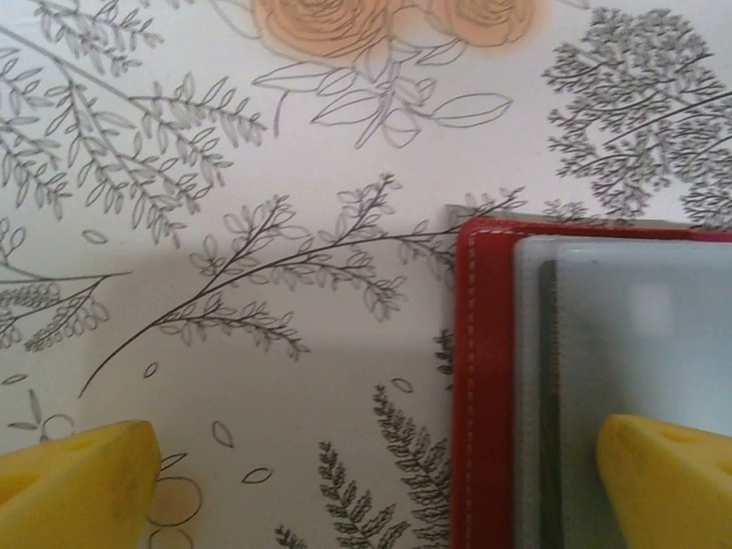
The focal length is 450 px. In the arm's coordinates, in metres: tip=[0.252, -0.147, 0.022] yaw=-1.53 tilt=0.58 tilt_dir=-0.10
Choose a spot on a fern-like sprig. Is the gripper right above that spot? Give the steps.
Fern-like sprig: pixel (423, 460)
Spot straight below the gripper: (374, 428)
Error right in the picture ≈ 0.012 m
Error up in the picture ≈ -0.007 m
Picture right, in the arm's axes = (cos(yaw), sin(yaw)) = (cos(-1.53), sin(-1.53)) = (0.041, -0.999)
Picture up, in the arm's axes = (-sin(yaw), cos(yaw)) = (0.999, 0.041)
Move = error right × picture right + error up × picture up = 0.012 × (0.041, -0.999) + (-0.007) × (0.999, 0.041) = (-0.007, -0.012) m
Goal = tip + move = (0.252, -0.147) + (-0.007, -0.012) = (0.245, -0.159) m
Length of the move = √((-0.007)² + (-0.012)²) = 0.014 m
Lined up (within 0.02 m)? 0.014 < 0.02, so yes
